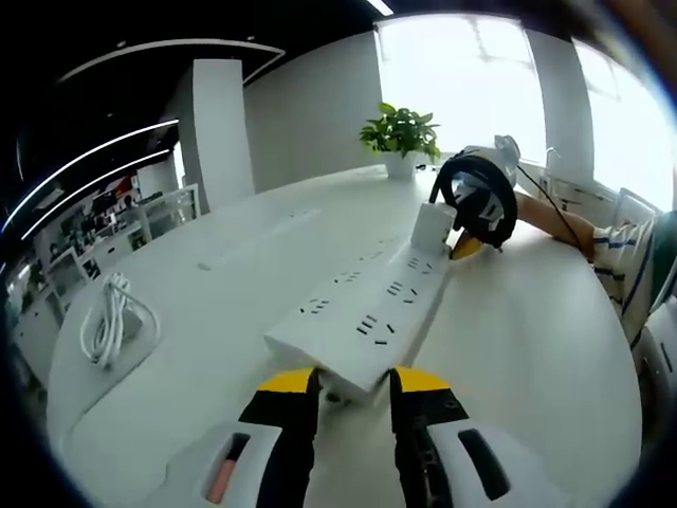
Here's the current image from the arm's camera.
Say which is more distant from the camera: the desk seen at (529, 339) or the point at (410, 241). The point at (410, 241)
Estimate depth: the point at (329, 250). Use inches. About 12.5 in
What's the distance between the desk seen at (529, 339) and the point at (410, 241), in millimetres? About 160 mm
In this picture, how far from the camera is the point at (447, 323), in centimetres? About 17.3 cm
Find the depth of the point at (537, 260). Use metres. About 0.238 m
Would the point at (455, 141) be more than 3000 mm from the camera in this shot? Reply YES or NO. NO
